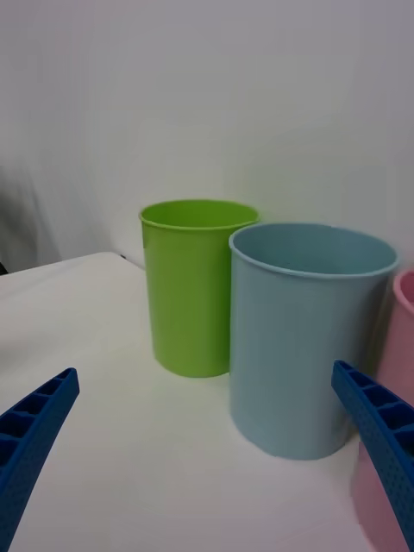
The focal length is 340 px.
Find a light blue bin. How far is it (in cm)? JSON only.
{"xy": [292, 304], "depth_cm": 28.8}
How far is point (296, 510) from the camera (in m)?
0.32
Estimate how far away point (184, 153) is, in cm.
60.7
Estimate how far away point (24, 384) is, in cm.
46.7
